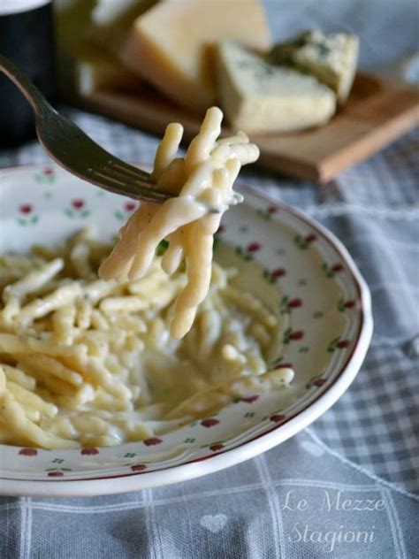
<question>From this vantage point, how far off is the trofie pasta located at (184, 213), in m? Reply in plain English.</question>
<answer>Somewhere near 0.467 meters.</answer>
<question>How far away does the blue veined cheese located at (269, 93) sit from the point where this was shot, in m? Reply in plain English.</question>
<answer>It's roughly 0.764 meters from the lens.</answer>
<question>I need the actual distance from the trofie pasta located at (184, 213) to the blue veined cheese located at (269, 93), not the on-screen one. Report lengths in m. Reply in plain English.</question>
<answer>roughly 0.315 meters</answer>
<question>Now find how far the point at (19, 331) is from the point at (365, 199). Report lengths in m. Reply in plain English.</question>
<answer>Estimated: 0.275 meters.</answer>
